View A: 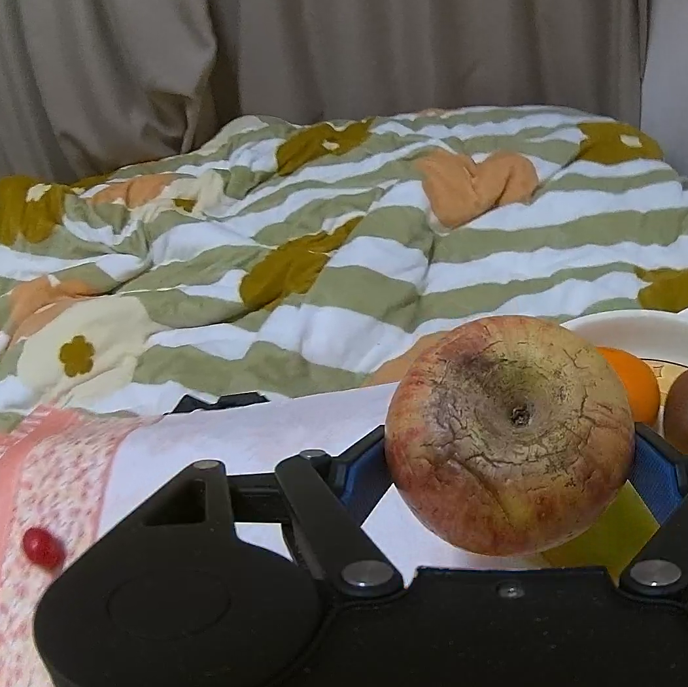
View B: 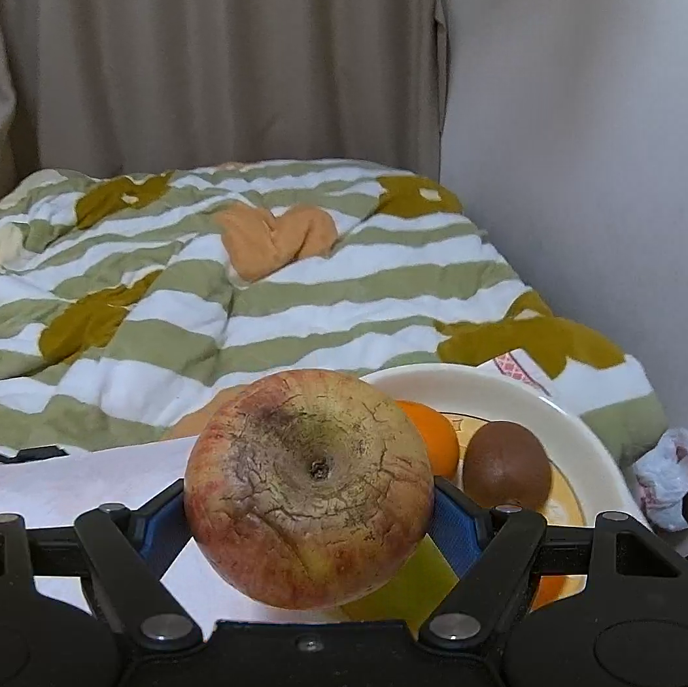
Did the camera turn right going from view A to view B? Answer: yes
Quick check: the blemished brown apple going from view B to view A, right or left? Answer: right
